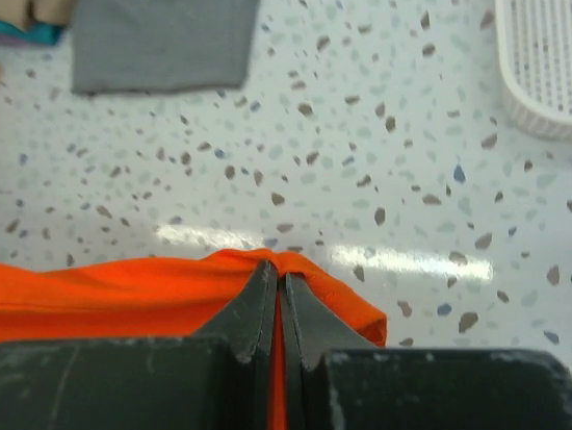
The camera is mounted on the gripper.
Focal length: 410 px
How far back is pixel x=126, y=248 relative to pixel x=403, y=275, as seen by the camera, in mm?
89 mm
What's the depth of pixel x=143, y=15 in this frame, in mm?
630 mm
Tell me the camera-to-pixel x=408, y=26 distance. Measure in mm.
541 mm
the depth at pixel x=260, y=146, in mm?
544 mm
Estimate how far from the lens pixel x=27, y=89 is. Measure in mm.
671 mm
